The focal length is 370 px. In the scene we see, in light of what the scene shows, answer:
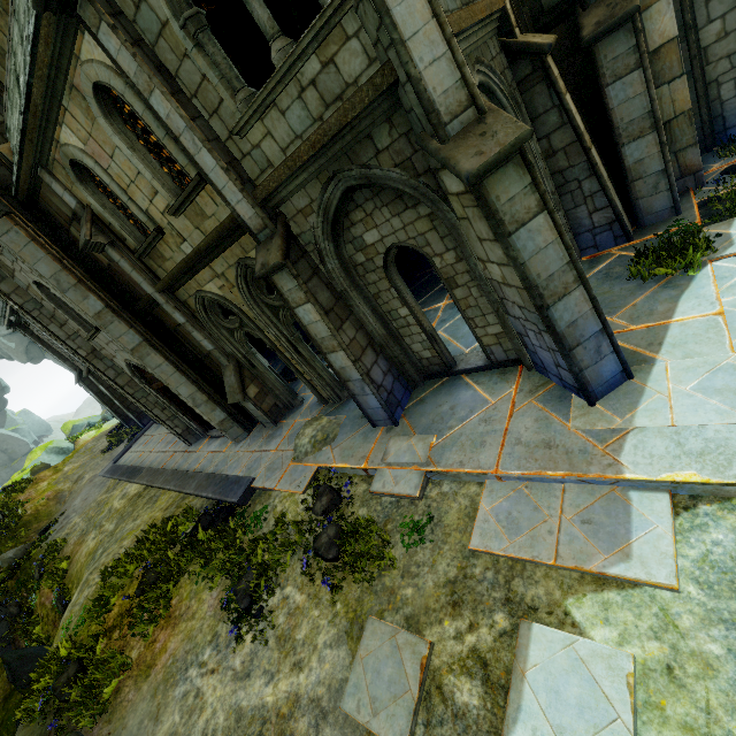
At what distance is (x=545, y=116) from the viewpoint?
22.0ft

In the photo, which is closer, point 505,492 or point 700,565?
point 700,565

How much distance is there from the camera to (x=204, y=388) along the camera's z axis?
11.3m

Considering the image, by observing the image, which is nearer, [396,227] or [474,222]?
[474,222]

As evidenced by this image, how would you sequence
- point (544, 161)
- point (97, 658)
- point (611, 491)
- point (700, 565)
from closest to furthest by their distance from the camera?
1. point (700, 565)
2. point (611, 491)
3. point (544, 161)
4. point (97, 658)

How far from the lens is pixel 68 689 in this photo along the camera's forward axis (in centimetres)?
754

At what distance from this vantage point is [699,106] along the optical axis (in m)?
7.85

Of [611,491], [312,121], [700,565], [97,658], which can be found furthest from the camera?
[97,658]

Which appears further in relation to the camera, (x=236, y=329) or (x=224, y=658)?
(x=236, y=329)

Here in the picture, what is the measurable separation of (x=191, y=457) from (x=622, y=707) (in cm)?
1370

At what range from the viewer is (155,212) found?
766 cm

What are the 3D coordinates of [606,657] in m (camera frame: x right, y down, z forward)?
(2.18, 2.64, 3.37)

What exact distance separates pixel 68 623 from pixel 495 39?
51.2 feet

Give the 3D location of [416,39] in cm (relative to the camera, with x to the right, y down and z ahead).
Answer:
(50, -334, 374)

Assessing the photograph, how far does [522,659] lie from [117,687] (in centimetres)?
818

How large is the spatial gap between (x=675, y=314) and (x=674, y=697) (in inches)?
190

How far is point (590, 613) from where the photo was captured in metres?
3.76

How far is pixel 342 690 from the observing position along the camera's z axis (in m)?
4.76

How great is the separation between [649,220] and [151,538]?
14293 mm

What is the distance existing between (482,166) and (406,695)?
19.2 ft

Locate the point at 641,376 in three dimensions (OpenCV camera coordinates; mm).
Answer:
(3810, 120, 5133)

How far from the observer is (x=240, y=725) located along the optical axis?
5324 mm

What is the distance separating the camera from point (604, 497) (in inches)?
173
